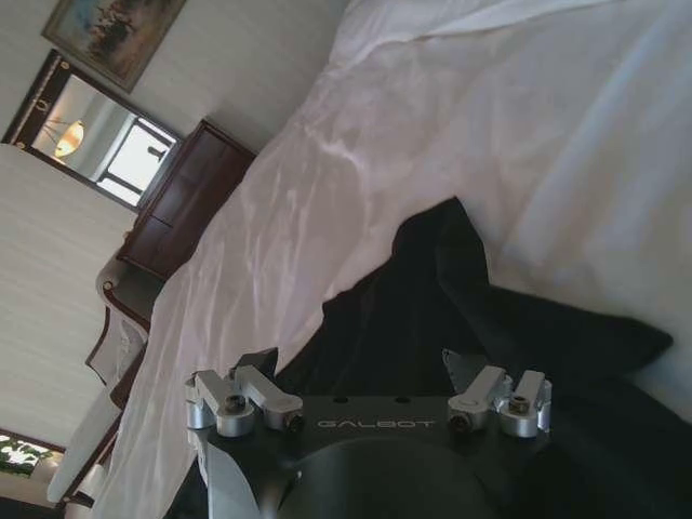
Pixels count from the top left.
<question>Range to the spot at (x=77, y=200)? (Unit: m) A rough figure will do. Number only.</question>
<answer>3.2</answer>
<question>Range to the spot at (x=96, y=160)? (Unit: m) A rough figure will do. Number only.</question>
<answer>3.1</answer>
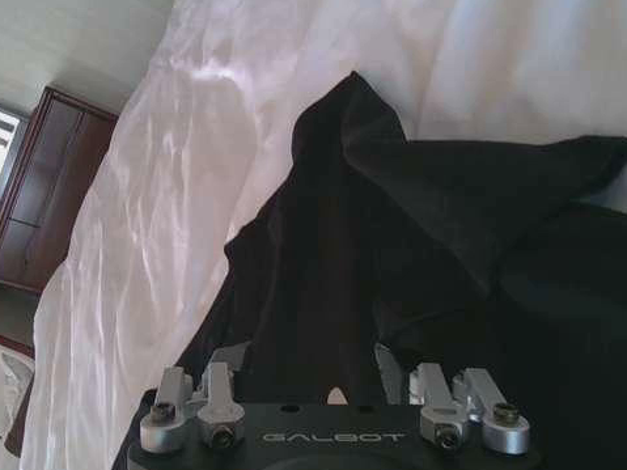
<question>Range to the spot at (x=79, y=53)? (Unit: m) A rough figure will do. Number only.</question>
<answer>3.0</answer>
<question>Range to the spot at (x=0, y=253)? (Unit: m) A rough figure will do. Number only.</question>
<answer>2.7</answer>
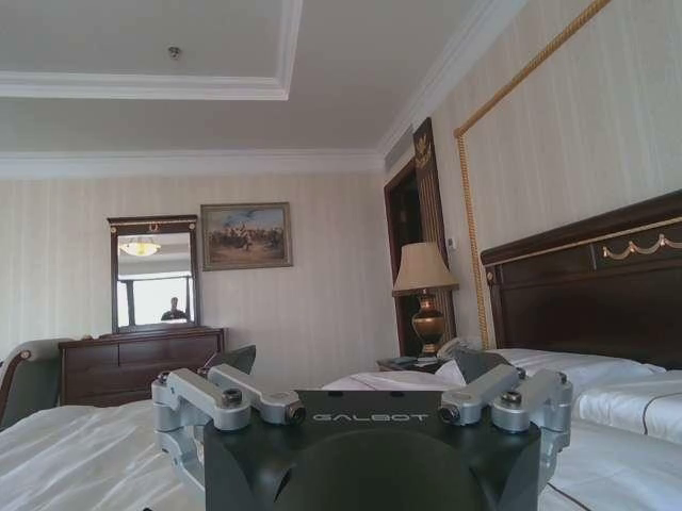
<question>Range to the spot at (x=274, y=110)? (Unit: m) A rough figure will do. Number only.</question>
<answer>3.1</answer>
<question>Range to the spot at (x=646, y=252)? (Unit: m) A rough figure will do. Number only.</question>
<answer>1.3</answer>
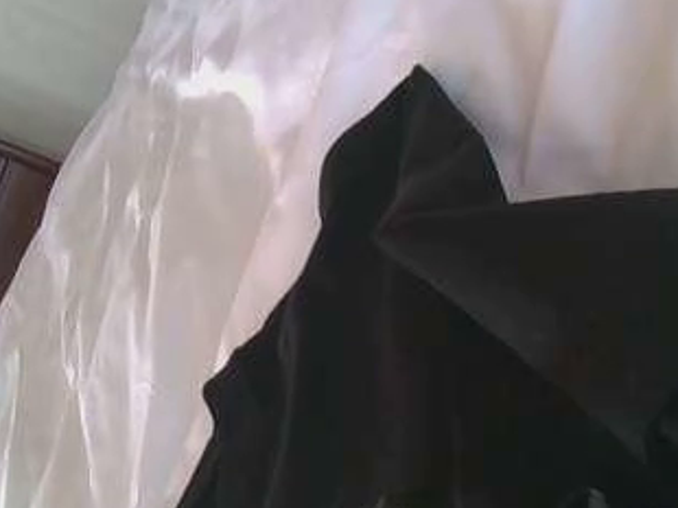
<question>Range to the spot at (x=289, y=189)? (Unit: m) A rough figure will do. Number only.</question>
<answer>0.4</answer>
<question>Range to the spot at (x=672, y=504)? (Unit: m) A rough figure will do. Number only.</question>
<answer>0.2</answer>
